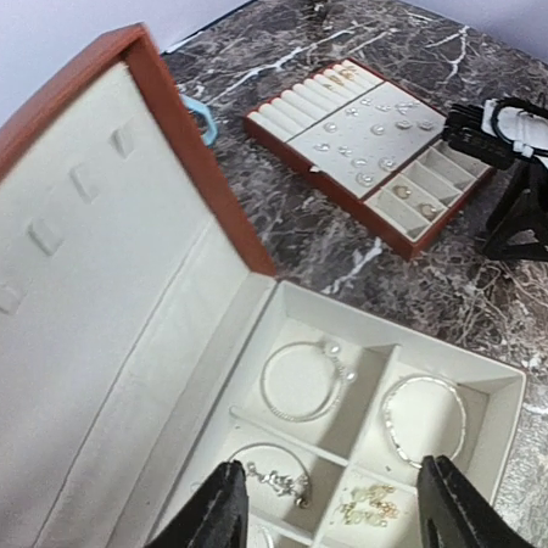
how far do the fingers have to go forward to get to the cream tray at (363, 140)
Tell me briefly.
Around 323mm to go.
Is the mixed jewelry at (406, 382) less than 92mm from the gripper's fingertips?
nope
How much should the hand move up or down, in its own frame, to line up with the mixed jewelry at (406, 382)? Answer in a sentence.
Move the gripper 108mm down.
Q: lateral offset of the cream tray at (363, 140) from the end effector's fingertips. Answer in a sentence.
I'd say 31mm to the right.
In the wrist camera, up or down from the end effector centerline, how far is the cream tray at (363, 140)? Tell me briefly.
Approximately 33mm up.
